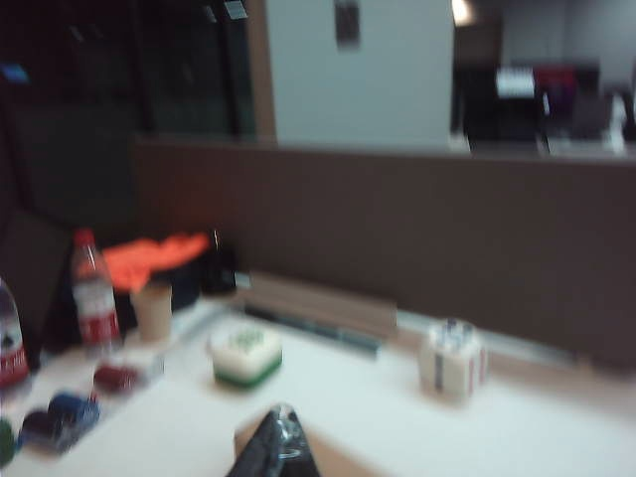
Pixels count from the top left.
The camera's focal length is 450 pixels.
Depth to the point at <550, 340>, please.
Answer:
I'd say 76.1cm.
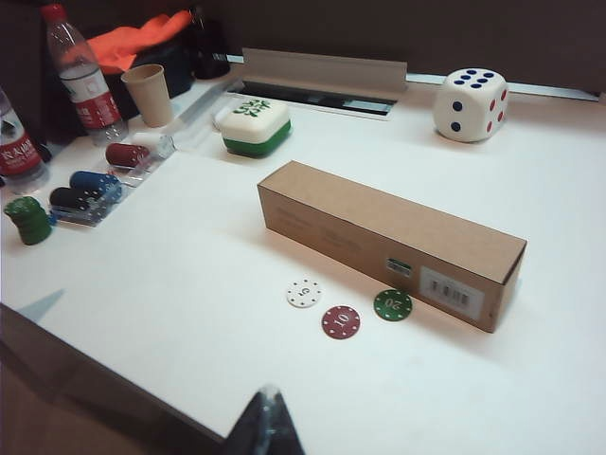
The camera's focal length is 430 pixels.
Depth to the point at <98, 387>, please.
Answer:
I'd say 114.9cm.
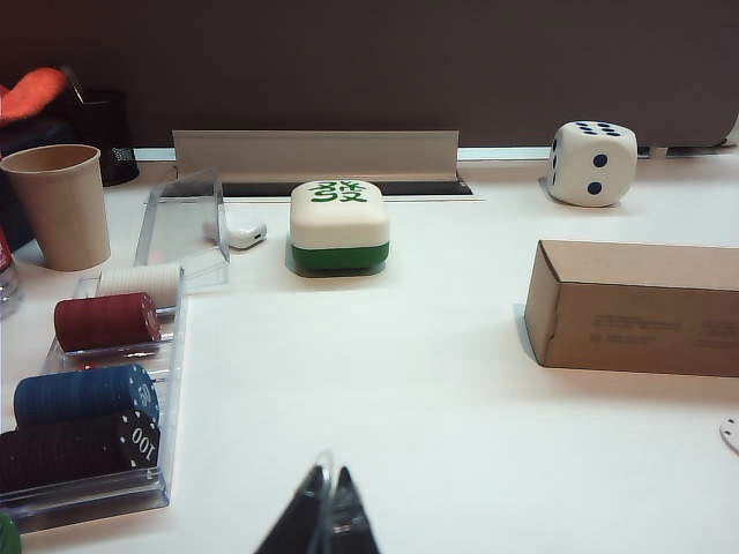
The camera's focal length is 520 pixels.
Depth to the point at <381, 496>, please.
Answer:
I'd say 26.7cm.
